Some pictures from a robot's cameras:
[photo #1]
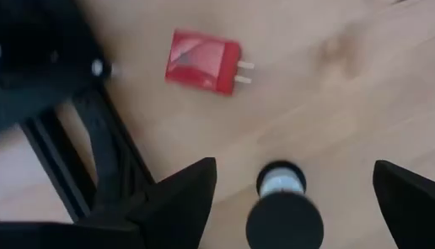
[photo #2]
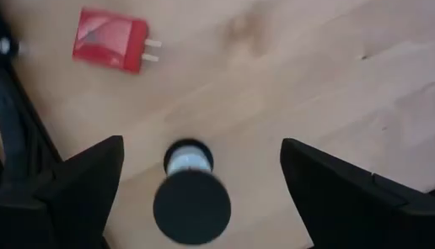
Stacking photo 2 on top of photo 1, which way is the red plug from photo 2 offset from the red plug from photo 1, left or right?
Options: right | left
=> left
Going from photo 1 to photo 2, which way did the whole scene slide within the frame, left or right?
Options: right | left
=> left
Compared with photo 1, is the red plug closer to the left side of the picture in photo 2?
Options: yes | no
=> yes
